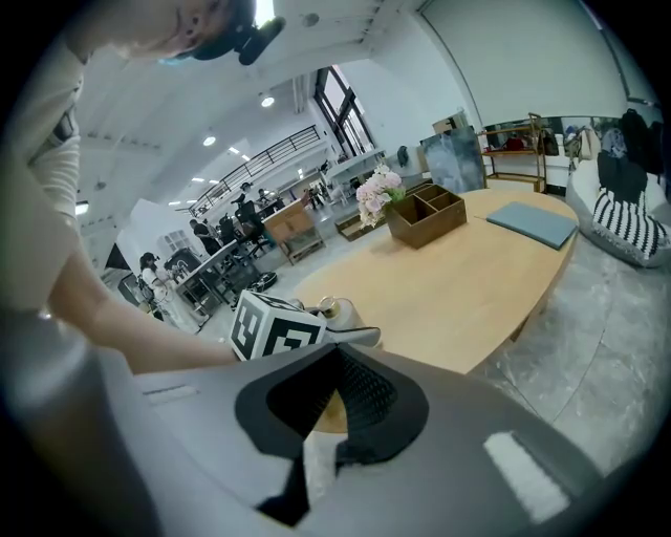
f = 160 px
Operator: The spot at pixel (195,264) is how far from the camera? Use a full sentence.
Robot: Measured from the camera, the spot at pixel (195,264) is 99.9 in away.
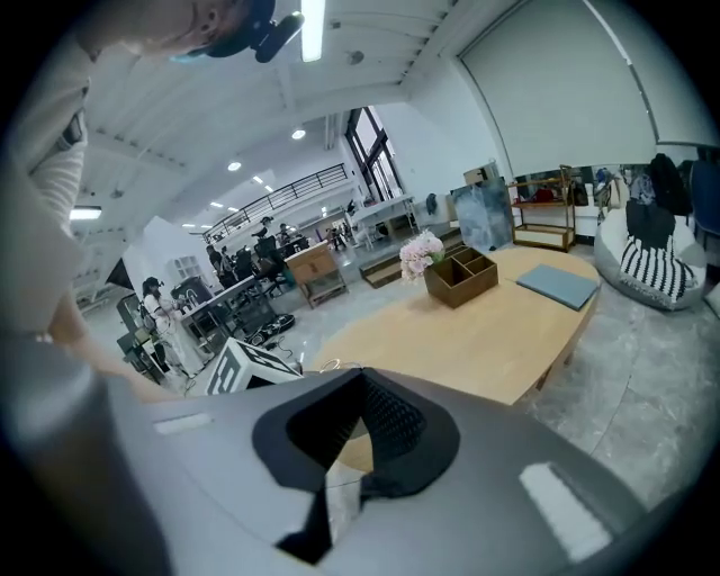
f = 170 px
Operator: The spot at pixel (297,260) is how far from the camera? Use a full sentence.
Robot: Measured from the camera, the spot at pixel (297,260) is 79.1 in away.
